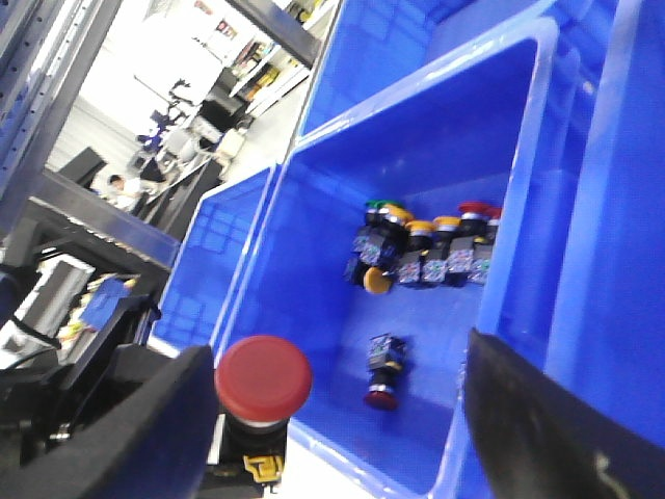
Which way is the red button near (264, 373), left or right of the gripper jaws?
Should be left.
From this vantage point, how far off is the blue crate near (479, 125)? Round it.
Around 48 cm.
Tell me if the blue crate near (479, 125) is further right than the fingers. Write 1 for yes and 0 for no.
1
Would the hand remain short of the red button near (264, 373) following a 4 cm forward move along its axis? Write 1 for yes and 0 for no.
1
